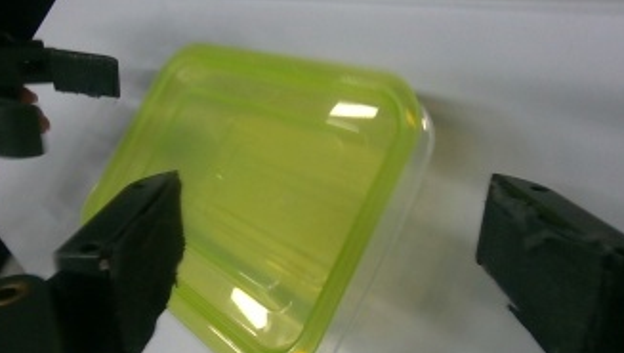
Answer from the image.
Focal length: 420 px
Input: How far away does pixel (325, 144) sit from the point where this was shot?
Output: I'd say 208 mm.
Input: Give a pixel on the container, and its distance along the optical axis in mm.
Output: (268, 199), 214 mm
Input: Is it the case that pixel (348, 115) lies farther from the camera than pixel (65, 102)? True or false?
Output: False.
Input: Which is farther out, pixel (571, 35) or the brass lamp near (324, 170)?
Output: I can't see the brass lamp here.
